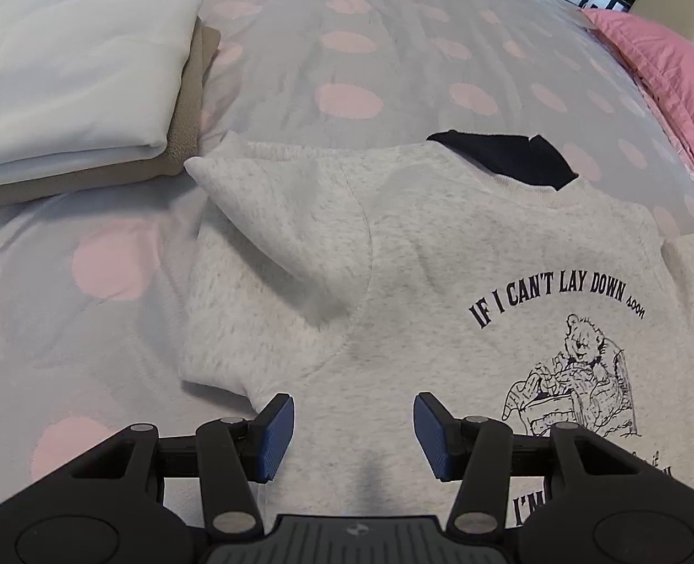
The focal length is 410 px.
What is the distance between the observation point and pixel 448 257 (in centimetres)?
27.8

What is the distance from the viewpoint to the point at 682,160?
65.6 centimetres

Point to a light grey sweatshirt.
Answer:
(408, 268)

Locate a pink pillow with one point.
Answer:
(684, 91)

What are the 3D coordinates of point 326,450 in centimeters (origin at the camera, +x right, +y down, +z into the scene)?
(-1.3, 10.2, 23.5)

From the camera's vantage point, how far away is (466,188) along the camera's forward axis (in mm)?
294

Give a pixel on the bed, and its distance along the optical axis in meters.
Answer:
(106, 268), 0.258 meters

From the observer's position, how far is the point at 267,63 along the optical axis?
1.375 ft

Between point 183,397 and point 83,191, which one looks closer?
point 183,397

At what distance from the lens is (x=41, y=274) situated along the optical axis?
243 millimetres

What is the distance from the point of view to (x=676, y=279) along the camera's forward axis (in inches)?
15.20

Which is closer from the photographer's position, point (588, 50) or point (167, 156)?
point (167, 156)

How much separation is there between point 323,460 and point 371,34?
545mm

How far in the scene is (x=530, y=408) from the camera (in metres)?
0.270

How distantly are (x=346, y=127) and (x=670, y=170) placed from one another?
0.667m

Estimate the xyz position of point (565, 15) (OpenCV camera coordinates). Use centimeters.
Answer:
(68.0, -86.5, 97.2)

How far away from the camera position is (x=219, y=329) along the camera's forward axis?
241 mm

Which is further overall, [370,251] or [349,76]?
[349,76]

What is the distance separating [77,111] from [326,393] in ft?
0.849

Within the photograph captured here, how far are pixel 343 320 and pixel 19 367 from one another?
229mm
